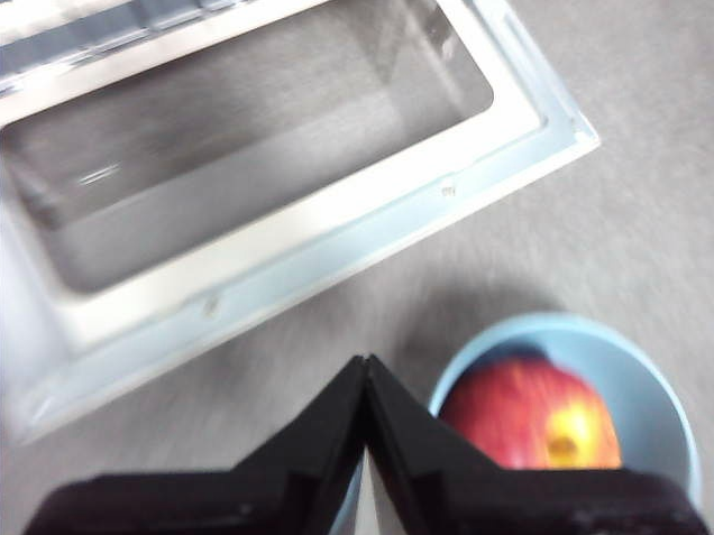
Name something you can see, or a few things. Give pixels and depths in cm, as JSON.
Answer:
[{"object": "open door", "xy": [289, 246], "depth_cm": 22.1}, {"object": "bowl", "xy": [659, 390], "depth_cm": 22.3}]

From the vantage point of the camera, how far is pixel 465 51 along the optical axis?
256 mm

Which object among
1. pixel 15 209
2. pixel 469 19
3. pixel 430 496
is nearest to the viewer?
pixel 430 496

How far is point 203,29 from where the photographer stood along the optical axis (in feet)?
0.77

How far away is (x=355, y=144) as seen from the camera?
0.28 m

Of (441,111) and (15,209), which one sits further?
(441,111)

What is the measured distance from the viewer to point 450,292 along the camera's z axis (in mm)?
272

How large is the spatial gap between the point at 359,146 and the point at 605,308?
164 millimetres

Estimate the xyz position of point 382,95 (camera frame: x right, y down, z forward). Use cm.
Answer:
(1.4, -9.7, 28.8)

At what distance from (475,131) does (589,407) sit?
5.25 inches

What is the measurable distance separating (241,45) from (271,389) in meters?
0.19

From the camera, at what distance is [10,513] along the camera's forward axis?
225mm

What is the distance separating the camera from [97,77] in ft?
0.74

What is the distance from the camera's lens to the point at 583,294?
11.14 inches

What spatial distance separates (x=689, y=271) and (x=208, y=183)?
27.6 centimetres

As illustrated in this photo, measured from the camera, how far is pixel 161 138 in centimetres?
26.8

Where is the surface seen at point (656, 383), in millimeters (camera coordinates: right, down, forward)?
(131, 51, 223)

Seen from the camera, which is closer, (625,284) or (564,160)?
(564,160)
